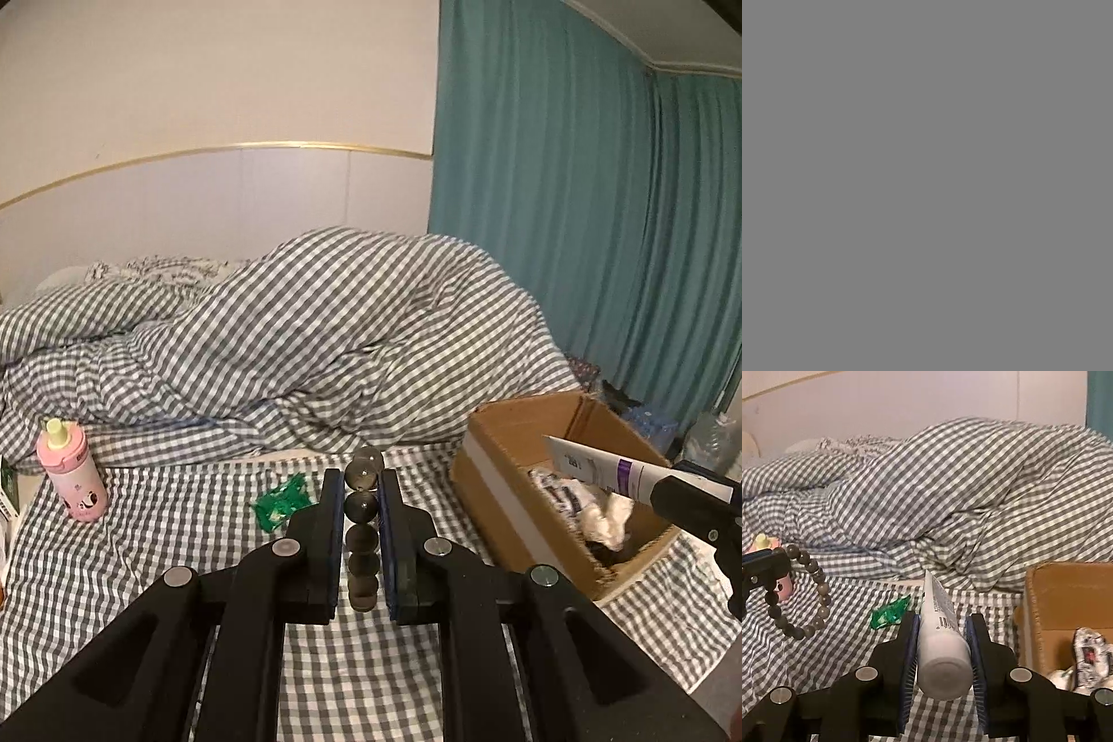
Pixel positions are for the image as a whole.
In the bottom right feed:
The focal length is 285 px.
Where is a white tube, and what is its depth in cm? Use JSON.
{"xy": [941, 638], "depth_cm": 9.9}
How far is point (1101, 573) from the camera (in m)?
0.382
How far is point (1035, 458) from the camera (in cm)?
52.8
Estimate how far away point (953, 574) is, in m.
0.611
